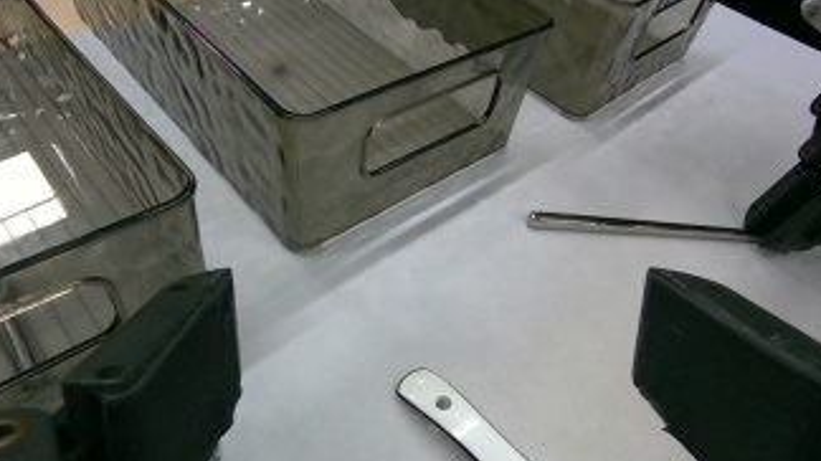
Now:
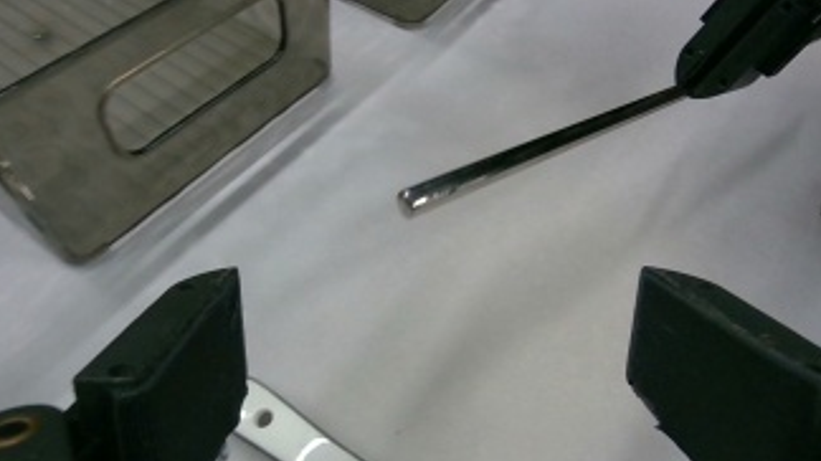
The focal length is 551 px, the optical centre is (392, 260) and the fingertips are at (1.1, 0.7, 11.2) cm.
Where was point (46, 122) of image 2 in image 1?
[331, 138]
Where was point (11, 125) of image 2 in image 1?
[311, 135]
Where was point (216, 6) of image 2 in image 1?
[457, 77]
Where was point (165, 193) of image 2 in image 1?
[370, 211]
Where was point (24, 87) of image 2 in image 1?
[334, 109]
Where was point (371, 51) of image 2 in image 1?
[540, 133]
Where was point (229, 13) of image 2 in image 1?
[465, 84]
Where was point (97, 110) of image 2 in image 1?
[365, 135]
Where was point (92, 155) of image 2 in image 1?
[345, 169]
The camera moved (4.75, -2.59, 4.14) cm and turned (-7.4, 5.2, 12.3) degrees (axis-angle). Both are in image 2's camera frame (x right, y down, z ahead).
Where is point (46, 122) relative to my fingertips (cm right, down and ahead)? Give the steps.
Same point in image 1: (331, 138)
Lens distortion: small
Without the rotation = (331, 138) rotated by (7.4, -5.2, -12.3) degrees = (243, 81)
Disparity in x = 243 - 46 = 197 px
Pixels from centre = 243 - 392 = -149 px
Depth = (focal length * move right - pixels from centre * move ahead) / disparity = (551 * 4.75 - (-149) * 4.14) / 197 = (2617.25 - (-616.86)) / 197 = 3234.11 / 197 = 16.4 cm
Right of the camera = (x - centre x) * depth / focal length = (46 - 392) * 16.4 / 551 = -10.3 cm
Down from the camera = (y - centre y) * depth / focal length = (122 - 260) * 16.4 / 551 = -4.1 cm
Offset = (right, down, depth) - fingertips = (-10.3, -4.1, 16.4) - (1.1, 0.7, 11.2) = (-11.4, -4.8, 5.2) cm
Between the fingers? no
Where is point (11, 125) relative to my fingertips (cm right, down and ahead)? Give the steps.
Same point in image 1: (311, 135)
Lens distortion: small
Without the rotation = (311, 135) rotated by (7.4, -5.2, -12.3) degrees = (221, 82)
Disparity in x = 221 - 11 = 210 px
Pixels from centre = 221 - 392 = -171 px
Depth = (focal length * move right - pixels from centre * move ahead) / disparity = (551 * 4.75 - (-171) * 4.14) / 210 = (2617.25 - (-707.94)) / 210 = 3325.19 / 210 = 15.8 cm
Right of the camera = (x - centre x) * depth / focal length = (11 - 392) * 15.8 / 551 = -10.9 cm
Down from the camera = (y - centre y) * depth / focal length = (125 - 260) * 15.8 / 551 = -3.9 cm
Offset = (right, down, depth) - fingertips = (-10.9, -3.9, 15.8) - (1.1, 0.7, 11.2) = (-12.0, -4.6, 4.6) cm
Between the fingers? no
